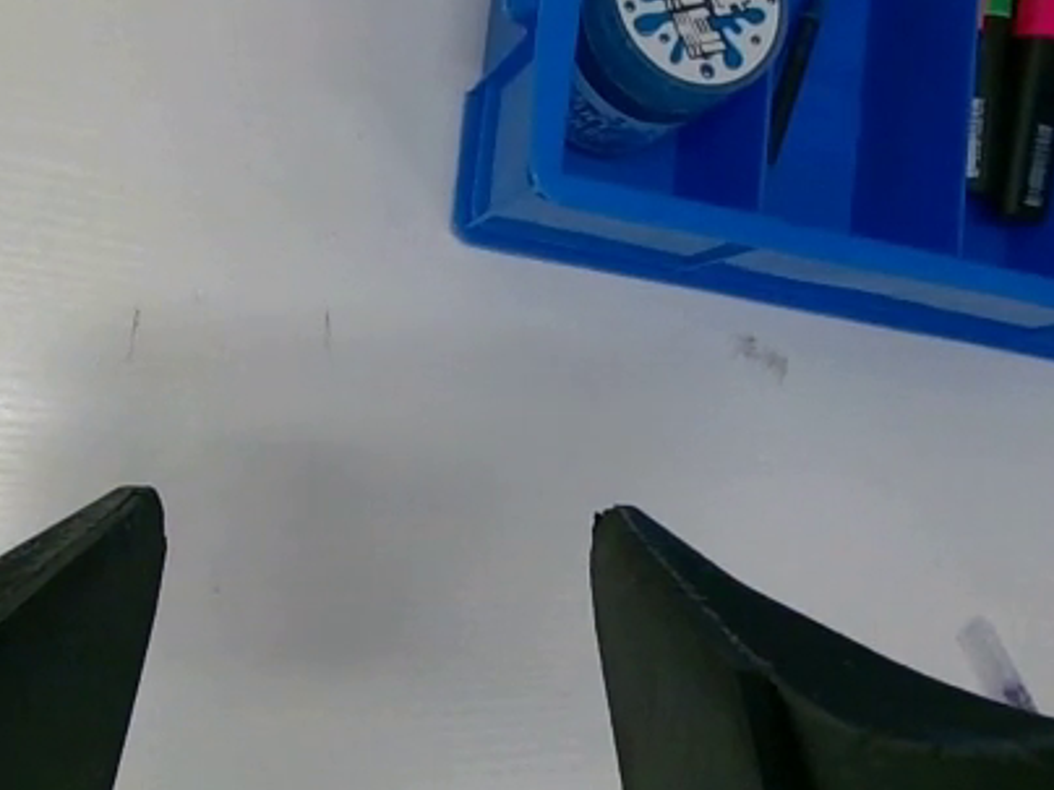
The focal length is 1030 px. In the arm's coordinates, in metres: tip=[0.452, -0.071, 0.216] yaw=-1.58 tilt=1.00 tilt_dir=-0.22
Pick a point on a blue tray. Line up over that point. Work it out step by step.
Blue tray: at (872, 139)
Where the gripper would land: (210, 501)
Gap right in the picture ~ 0.256 m
Gap up in the picture ~ 0.145 m
Picture right, in the arm's axes = (cos(yaw), sin(yaw)) = (cos(-1.58), sin(-1.58)) = (-0.009, -1.000)
Picture up, in the arm's axes = (-sin(yaw), cos(yaw)) = (1.000, -0.009)
Move = gap right * picture right + gap up * picture up = 0.256 * (-0.009, -1.000) + 0.145 * (1.000, -0.009) = (0.143, -0.257) m
Target = tip + move = (0.452, -0.071) + (0.143, -0.257) = (0.595, -0.328) m
Length of the move = sqrt(0.143**2 + (-0.257)**2) = 0.294 m
Lined up to begin with (within 0.02 m)? 0.294 >= 0.02, so no
